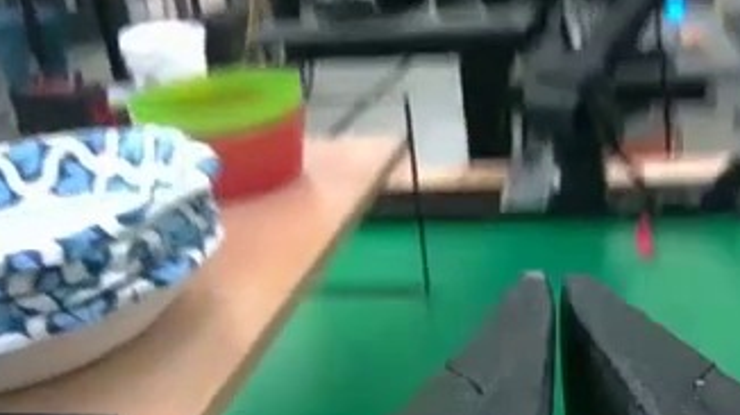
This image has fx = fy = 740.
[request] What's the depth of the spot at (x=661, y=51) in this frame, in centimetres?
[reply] 109.6 centimetres
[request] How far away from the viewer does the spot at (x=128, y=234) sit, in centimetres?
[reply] 31.5 centimetres
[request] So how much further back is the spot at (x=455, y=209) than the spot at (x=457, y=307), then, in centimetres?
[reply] 15.8 centimetres
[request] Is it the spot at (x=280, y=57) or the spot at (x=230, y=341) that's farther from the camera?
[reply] The spot at (x=280, y=57)
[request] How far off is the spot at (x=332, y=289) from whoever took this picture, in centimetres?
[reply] 69.6 centimetres
